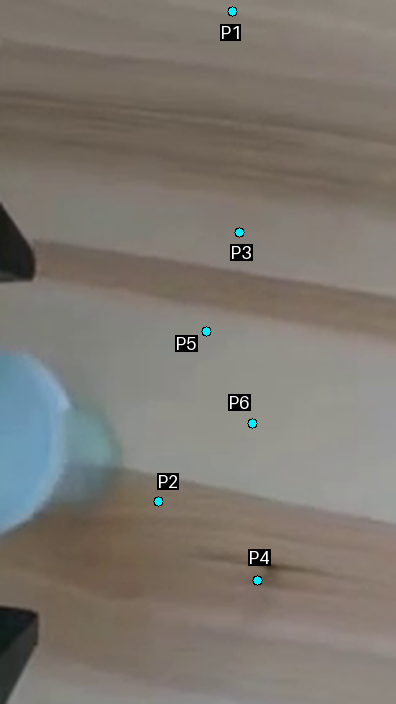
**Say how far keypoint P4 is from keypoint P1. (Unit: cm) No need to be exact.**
About 12 cm, straight-line.

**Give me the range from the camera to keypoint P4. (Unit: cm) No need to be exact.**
About 16 cm from the camera.

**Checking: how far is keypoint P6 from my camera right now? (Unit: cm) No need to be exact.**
I'd say 16 cm.

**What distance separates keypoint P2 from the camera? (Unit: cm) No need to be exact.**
16 cm from the camera.

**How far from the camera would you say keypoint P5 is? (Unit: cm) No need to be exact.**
The camera is 17 cm from keypoint P5.

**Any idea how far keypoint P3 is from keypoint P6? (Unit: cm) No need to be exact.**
About 4 cm.

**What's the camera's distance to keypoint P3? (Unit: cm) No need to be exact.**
Estimated at 17 cm.

